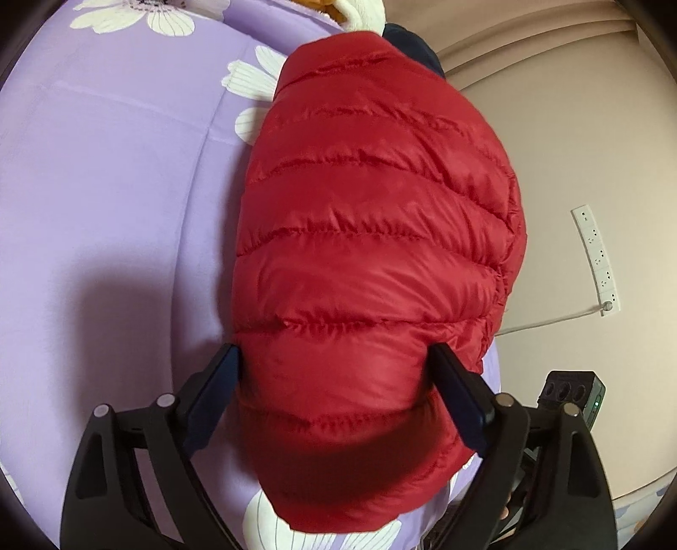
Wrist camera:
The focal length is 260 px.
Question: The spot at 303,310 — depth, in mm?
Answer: I'd estimate 89 mm.

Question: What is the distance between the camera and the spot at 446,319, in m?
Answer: 0.100 m.

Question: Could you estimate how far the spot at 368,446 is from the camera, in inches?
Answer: 3.3 in, roughly.

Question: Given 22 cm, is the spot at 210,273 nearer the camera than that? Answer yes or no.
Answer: yes

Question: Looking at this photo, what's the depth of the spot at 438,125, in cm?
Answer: The camera is 9.8 cm from the spot at 438,125.

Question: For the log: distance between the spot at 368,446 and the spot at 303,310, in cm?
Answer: roughly 5.9 cm

